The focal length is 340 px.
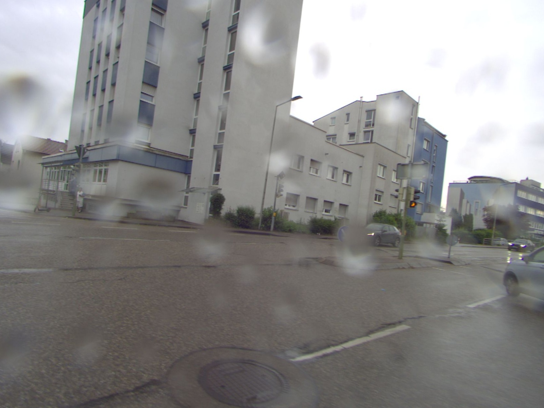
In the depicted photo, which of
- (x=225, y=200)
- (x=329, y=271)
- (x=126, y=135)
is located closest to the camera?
(x=329, y=271)

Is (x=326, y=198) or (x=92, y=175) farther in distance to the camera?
(x=326, y=198)

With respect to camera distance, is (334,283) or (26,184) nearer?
(334,283)

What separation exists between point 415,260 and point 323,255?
5.55 metres

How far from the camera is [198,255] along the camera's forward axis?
381 inches

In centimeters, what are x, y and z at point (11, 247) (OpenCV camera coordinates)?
(-590, 94, 742)

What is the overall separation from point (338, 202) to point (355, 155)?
214 inches

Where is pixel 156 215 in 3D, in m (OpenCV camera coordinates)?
(-7.24, 0.71, 20.84)

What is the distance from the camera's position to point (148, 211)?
68.3 ft

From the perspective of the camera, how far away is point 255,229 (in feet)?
72.8

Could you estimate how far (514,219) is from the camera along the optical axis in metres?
62.3

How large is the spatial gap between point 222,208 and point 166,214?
641 cm

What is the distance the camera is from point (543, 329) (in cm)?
616

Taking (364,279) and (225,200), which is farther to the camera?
(225,200)

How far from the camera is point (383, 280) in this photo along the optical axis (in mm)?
9391

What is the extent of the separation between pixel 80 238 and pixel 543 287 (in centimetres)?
1244

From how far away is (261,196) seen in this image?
2542 cm

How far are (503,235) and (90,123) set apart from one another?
6879 cm

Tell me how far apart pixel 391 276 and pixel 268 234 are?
10.7 metres

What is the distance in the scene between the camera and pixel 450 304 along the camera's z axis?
7.22 metres

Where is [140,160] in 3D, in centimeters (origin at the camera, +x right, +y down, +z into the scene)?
(-942, -299, 2390)

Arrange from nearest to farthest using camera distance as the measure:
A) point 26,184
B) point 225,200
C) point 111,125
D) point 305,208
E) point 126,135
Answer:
point 225,200 < point 126,135 < point 111,125 < point 305,208 < point 26,184

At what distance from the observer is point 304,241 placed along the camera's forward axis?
751 inches
